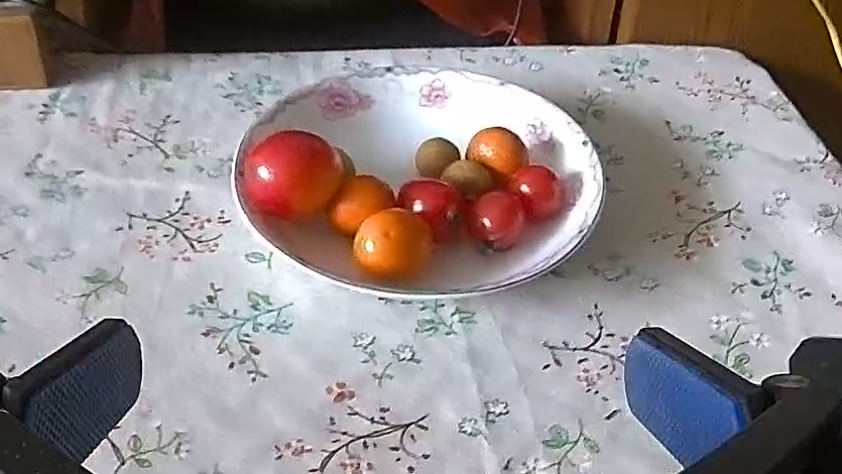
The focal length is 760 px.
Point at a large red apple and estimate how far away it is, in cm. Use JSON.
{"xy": [291, 172], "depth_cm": 33.6}
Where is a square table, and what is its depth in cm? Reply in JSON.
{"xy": [7, 245], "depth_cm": 35.2}
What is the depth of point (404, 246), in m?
0.320
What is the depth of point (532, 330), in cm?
32.7
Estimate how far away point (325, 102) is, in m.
0.425
